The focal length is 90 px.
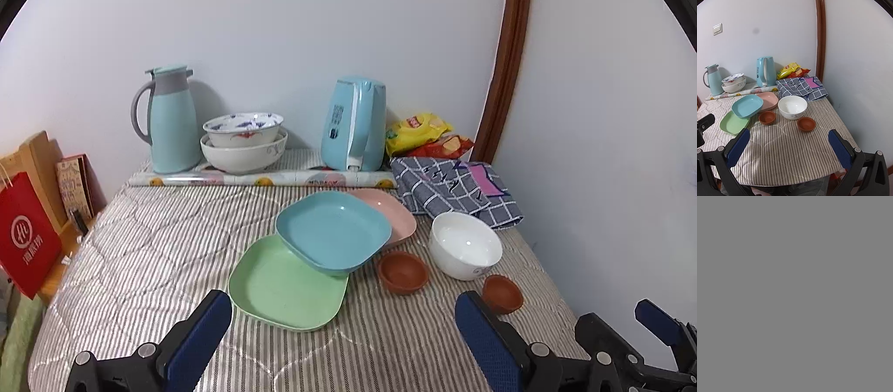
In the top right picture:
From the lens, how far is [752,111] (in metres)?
0.365

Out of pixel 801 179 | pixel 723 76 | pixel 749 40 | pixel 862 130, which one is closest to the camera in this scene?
pixel 801 179

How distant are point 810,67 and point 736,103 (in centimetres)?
63.6

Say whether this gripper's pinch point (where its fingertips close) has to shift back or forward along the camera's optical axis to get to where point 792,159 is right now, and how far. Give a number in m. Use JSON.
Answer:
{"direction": "forward", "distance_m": 0.118}

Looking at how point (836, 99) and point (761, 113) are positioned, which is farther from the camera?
point (836, 99)

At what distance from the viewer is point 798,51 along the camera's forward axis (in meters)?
0.668

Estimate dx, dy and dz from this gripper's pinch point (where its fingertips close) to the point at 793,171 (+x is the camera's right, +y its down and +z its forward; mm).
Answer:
(5, 173, 86)

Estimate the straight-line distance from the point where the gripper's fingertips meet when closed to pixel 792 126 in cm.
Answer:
24.3

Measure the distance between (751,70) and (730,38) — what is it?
1.098ft

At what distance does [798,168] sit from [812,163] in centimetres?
4.8

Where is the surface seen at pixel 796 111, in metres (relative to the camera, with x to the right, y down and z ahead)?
(0.009, 0.062, 0.410)

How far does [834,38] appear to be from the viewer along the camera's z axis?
19.31 inches

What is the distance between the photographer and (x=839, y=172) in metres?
0.204

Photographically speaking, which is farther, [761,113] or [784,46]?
[784,46]

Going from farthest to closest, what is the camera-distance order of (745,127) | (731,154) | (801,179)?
(745,127) > (801,179) > (731,154)

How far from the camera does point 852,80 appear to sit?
429mm

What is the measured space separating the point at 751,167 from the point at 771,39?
744 mm

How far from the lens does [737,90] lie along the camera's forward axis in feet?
1.720

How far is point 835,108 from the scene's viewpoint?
64.0 cm

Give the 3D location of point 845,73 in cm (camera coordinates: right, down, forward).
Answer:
(30.1, -14.6, 48.4)

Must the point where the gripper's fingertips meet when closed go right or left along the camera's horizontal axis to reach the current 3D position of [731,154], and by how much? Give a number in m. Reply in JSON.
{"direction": "left", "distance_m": 0.048}

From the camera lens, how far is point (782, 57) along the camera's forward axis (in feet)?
2.175

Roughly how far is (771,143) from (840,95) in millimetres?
504

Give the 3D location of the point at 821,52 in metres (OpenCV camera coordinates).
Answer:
(0.219, -0.360, 0.661)

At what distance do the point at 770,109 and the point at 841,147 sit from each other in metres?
0.379

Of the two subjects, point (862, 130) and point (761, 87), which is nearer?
point (862, 130)

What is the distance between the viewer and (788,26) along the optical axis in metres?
0.539
